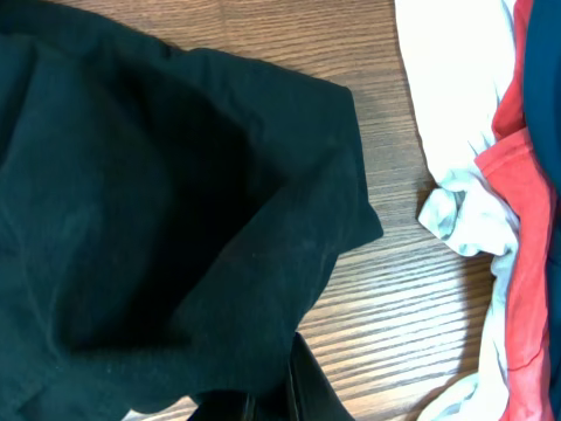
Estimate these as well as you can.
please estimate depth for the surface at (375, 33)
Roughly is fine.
25 centimetres

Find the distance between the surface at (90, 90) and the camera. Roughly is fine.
21 centimetres

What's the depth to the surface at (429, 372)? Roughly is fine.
28 centimetres

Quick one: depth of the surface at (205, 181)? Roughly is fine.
23 centimetres

